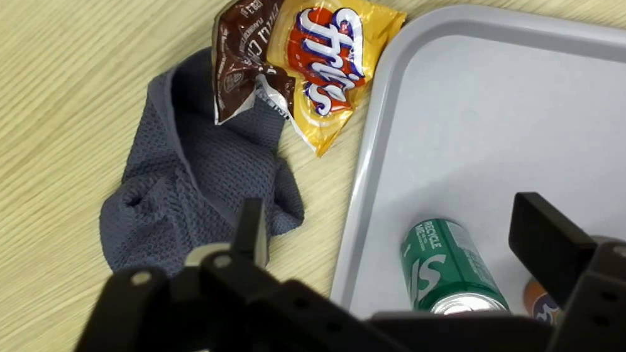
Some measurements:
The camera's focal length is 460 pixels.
The point at (83, 92) lies at a distance from the crumpled dark grey cloth near (210, 161) of about 129 millimetres.
The straight-line distance between the point at (166, 137) and the green can near (449, 264) is 224 millimetres.
The grey tray near (461, 129) appears at a camera distance of 347 millimetres.
The point at (396, 118) is more remote from the camera than the green can near (449, 264) by 49 millimetres.
The camera is separated from the crumpled dark grey cloth near (210, 161) by 331 millimetres.
